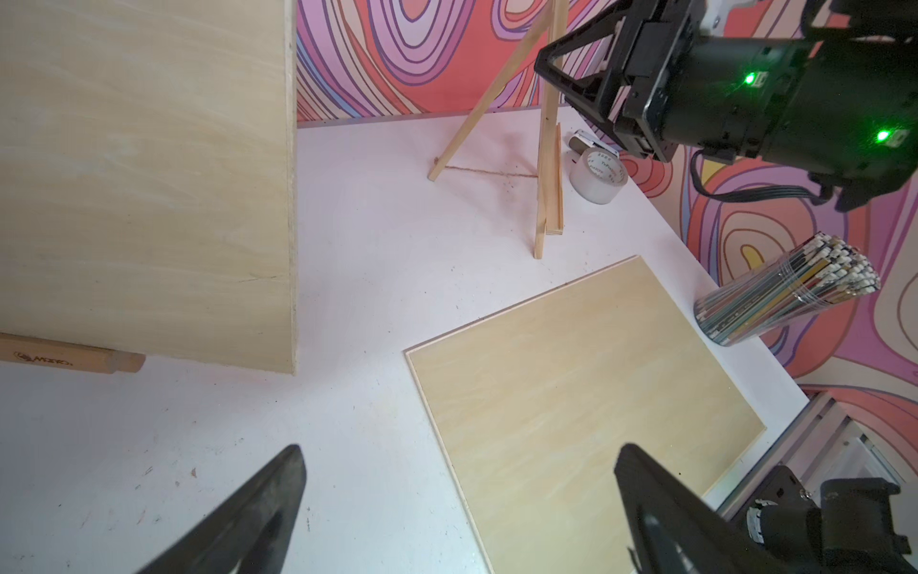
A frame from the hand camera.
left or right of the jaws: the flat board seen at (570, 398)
right
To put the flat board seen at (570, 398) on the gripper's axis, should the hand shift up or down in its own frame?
down
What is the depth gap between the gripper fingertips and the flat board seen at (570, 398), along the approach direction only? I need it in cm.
around 24.1 cm
